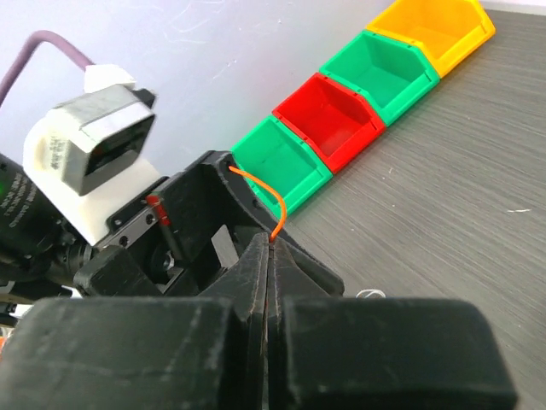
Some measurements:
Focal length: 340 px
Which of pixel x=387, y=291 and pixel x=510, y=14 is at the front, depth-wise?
The nearer one is pixel x=387, y=291.

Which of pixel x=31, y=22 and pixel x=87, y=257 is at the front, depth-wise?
The nearer one is pixel x=87, y=257.

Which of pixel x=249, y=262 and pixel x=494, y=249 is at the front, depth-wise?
The nearer one is pixel x=249, y=262.

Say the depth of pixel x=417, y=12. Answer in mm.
Roughly 645 millimetres from the viewpoint.

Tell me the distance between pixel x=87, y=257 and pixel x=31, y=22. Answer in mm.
approx 451 millimetres

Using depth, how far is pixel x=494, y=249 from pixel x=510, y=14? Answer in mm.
The distance is about 449 millimetres.

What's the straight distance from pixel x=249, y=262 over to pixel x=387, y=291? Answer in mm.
Estimated: 398 millimetres.

